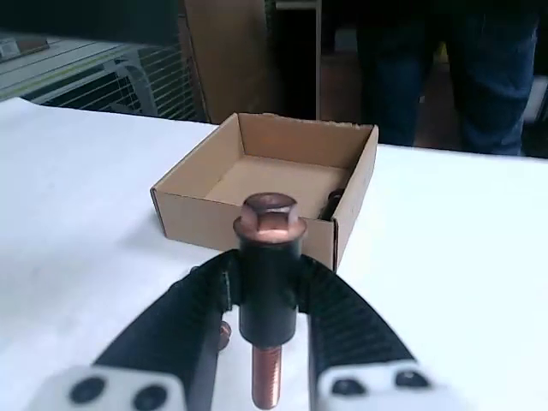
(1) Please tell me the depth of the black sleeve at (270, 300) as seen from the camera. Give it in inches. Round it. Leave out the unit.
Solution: 5
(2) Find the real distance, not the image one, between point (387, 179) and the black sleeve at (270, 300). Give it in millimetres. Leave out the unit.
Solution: 304
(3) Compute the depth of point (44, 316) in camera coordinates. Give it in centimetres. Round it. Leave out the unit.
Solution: 28
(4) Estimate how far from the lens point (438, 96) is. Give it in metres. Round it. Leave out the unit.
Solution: 1.06
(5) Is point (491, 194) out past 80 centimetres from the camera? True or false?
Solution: False
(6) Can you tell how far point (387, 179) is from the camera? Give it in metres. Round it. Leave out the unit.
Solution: 0.40
